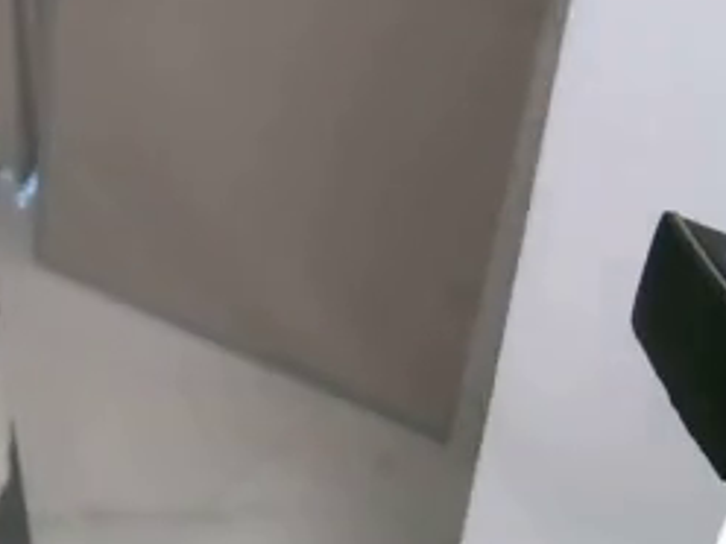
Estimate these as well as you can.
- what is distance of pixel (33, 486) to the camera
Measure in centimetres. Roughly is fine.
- 111 centimetres.
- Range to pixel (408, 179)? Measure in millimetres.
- The depth is 1230 millimetres.
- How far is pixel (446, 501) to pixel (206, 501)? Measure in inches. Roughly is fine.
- Around 12 inches.
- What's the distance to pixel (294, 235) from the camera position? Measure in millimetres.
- The camera is 1317 millimetres from pixel (294, 235).
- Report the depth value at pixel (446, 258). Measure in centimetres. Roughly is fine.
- Depth: 124 centimetres.
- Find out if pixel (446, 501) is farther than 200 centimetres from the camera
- Nope
